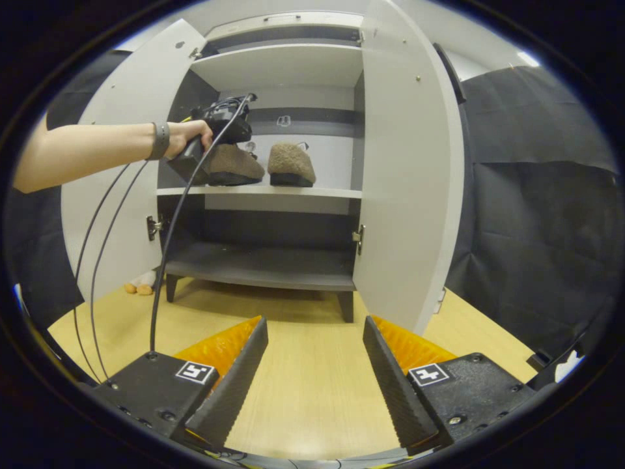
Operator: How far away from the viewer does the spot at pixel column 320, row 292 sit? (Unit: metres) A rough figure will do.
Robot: 0.56
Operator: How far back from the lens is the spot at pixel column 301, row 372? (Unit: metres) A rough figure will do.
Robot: 0.27
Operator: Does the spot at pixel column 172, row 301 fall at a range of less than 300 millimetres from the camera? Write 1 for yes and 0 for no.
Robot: 0
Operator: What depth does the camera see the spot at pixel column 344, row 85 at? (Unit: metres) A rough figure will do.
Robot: 0.52
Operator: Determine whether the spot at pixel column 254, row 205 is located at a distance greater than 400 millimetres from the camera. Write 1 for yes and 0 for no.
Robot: 1
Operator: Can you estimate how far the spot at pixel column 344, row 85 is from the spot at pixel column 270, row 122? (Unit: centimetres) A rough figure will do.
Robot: 29
